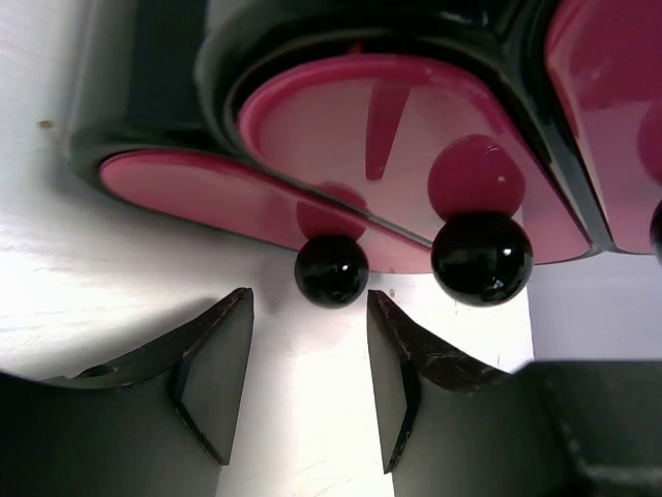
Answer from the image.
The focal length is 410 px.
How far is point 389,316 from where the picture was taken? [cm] 11.2cm
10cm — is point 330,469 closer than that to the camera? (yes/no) No
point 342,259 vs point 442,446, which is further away Point 342,259
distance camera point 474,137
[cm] 8.4cm
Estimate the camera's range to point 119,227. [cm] 13.6cm
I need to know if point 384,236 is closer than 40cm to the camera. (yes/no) Yes
